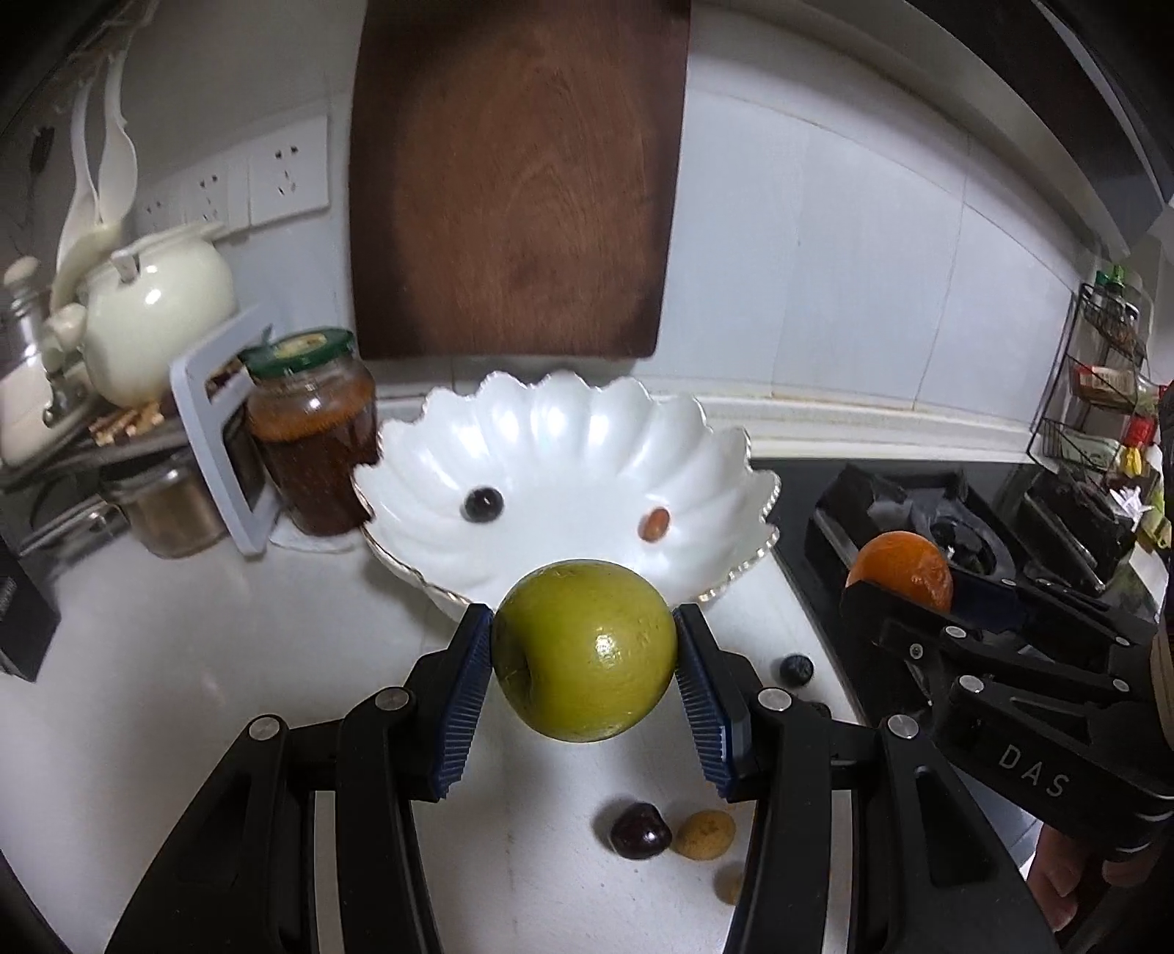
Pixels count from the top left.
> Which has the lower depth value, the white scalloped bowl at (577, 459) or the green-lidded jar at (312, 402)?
green-lidded jar
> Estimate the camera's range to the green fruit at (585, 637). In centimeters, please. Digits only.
9
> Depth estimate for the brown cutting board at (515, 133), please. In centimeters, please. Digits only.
26
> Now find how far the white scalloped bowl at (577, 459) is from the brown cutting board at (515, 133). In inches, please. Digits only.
11
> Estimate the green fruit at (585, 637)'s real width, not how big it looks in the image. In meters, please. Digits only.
0.04
